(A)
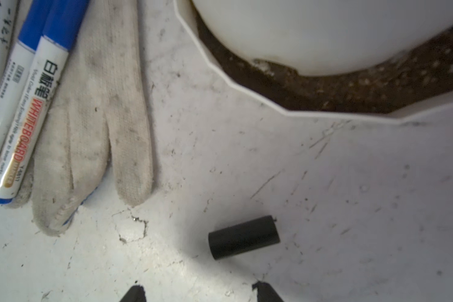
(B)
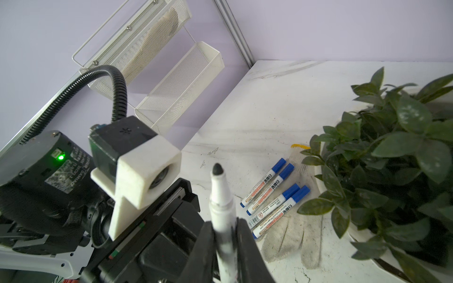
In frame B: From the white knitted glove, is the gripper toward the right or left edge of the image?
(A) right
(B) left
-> B
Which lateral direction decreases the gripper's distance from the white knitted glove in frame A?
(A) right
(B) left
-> B
